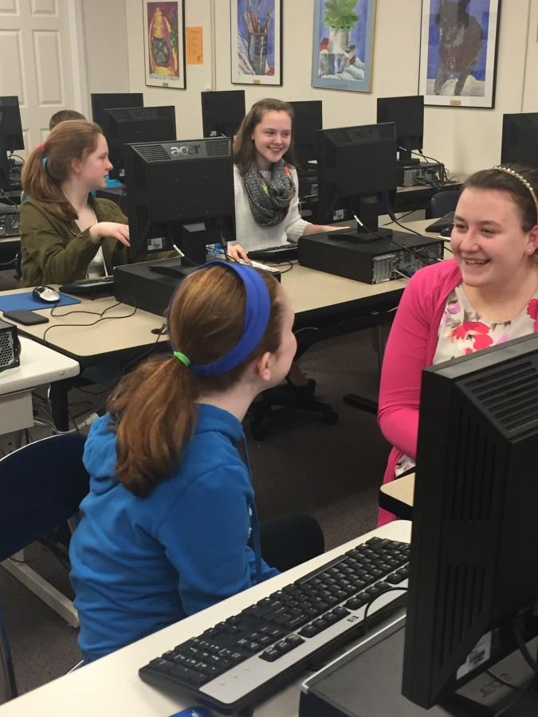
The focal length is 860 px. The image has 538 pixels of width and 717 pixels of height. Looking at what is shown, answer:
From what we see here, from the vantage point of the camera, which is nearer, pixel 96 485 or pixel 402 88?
pixel 96 485

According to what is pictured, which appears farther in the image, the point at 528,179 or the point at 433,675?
the point at 528,179

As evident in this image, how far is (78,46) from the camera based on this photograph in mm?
7242

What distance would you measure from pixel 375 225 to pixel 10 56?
15.8 feet

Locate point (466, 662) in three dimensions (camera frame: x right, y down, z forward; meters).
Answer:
(0.18, 0.28, 0.79)

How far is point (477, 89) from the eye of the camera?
5.14 m

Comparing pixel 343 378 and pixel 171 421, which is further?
pixel 343 378

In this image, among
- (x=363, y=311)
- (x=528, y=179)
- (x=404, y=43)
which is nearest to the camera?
(x=528, y=179)

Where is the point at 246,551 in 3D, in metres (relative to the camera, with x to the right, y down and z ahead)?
(-0.03, 0.30, 1.33)

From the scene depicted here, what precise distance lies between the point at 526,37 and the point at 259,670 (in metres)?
4.61

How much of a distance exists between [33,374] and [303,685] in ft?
4.55

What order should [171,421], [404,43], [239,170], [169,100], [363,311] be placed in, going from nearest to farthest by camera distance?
1. [171,421]
2. [363,311]
3. [239,170]
4. [404,43]
5. [169,100]

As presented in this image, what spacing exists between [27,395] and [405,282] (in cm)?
148

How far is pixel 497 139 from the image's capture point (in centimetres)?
514

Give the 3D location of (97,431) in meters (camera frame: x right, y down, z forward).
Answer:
(-0.27, 0.12, 1.36)

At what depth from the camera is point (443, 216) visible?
438 cm

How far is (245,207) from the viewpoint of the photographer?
11.9 feet

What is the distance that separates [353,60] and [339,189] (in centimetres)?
305

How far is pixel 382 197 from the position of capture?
3223 mm

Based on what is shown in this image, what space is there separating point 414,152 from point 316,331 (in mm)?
3061

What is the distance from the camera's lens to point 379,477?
3.23m

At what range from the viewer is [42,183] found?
2.98 m

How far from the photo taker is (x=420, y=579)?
29.6 inches
